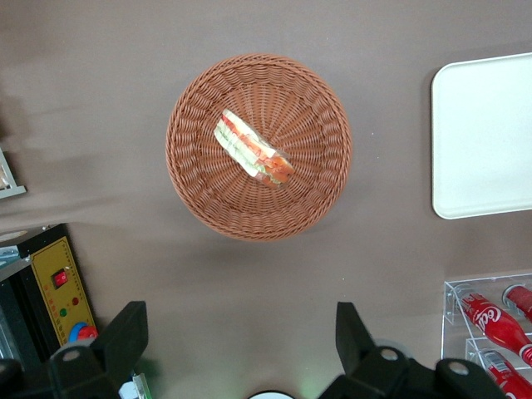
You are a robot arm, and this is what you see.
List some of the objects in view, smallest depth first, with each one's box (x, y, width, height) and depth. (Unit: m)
1. wrapped sandwich: [214, 109, 80, 79]; 0.442 m
2. red Coca-Cola bottle: [478, 349, 54, 50]; 0.503 m
3. black and yellow machine: [0, 224, 97, 146]; 0.508 m
4. red Coca-Cola bottle: [455, 284, 77, 82]; 0.516 m
5. brown wicker basket: [166, 54, 186, 187]; 0.533 m
6. white tray: [432, 53, 100, 166]; 0.542 m
7. clear plastic bin: [441, 273, 91, 109]; 0.647 m

